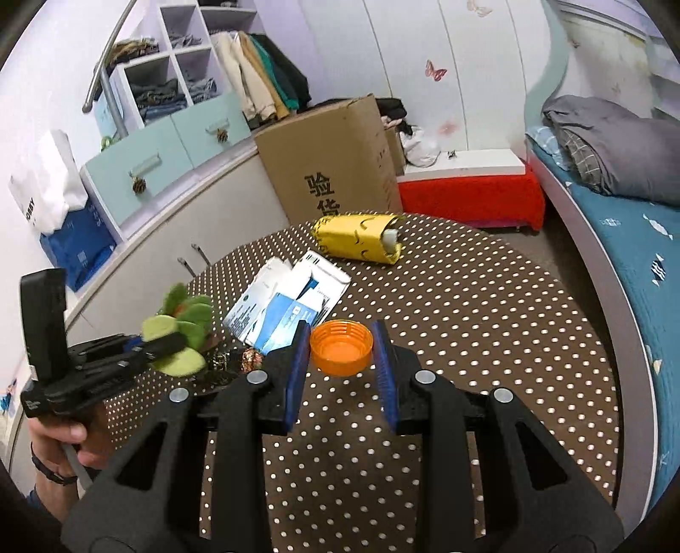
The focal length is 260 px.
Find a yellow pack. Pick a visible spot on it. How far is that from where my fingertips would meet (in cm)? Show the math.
Where the fingertips would meet: at (343, 335), depth ≈ 12.9 cm
Yellow pack: at (359, 236), depth ≈ 25.8 cm
Ahead = object depth - fingertip depth = 25.8 - 12.9 = 12.9 cm
Right of the fingertips ≈ 1.7 cm
Down from the fingertips ≈ -6.2 cm
Distance = √(ahead² + right² + down²) = √(12.9² + 1.7² + (-6.2)²) = 14.4 cm
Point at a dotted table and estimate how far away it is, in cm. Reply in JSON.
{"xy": [468, 340], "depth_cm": 17.9}
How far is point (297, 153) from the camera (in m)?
0.936
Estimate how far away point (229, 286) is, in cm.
34.3
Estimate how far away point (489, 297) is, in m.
0.201
